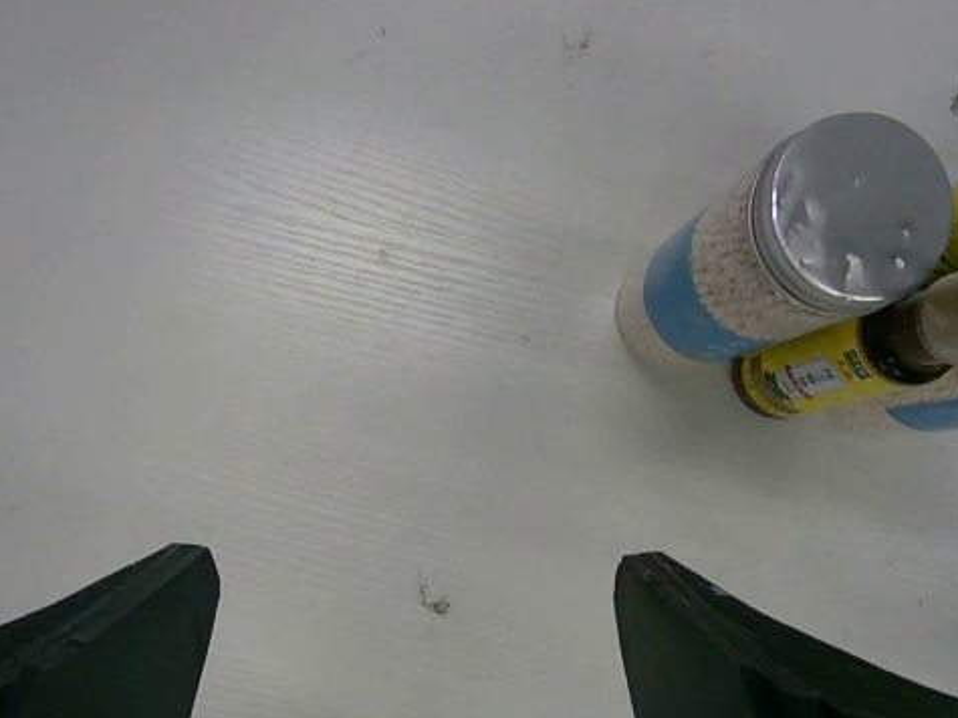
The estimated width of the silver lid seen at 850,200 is 2 inches.
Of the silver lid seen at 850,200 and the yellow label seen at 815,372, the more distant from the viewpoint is the yellow label.
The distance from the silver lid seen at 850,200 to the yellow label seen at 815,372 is 4 inches.
